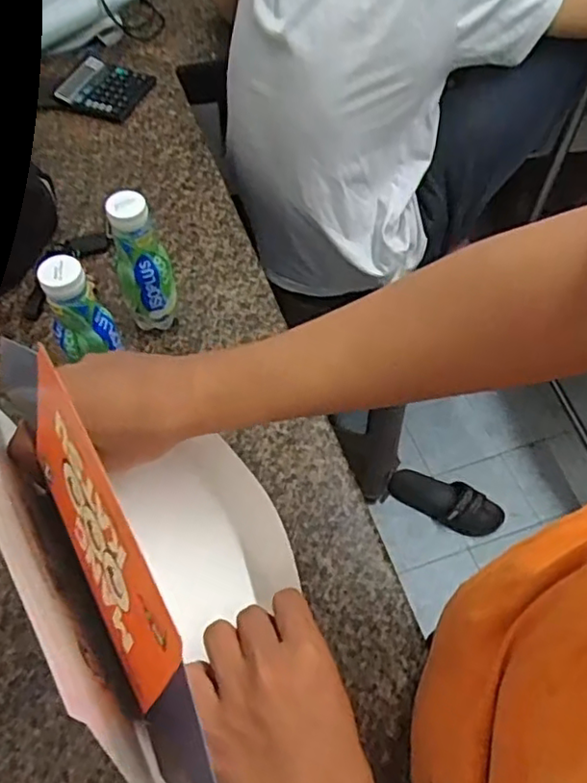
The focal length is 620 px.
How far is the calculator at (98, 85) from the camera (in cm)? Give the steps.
Edges: (53, 96), (155, 80)
Actual span across the view ≈ 17.1 cm
Apparent span = √((155 - 53)² + (96 - 80)²) = 103 px
Distance from the camera = focal length × actual span / apparent span = 620 × 17.1 / 103 = 102.9 cm
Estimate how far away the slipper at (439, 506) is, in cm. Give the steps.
Edges: (394, 472), (499, 528)
Actual span across the view ≈ 28.6 cm
Apparent span = √((499 - 394)² + (528 - 472)²) = 119 px
Distance from the camera = focal length × actual span / apparent span = 620 × 28.6 / 119 = 149.0 cm
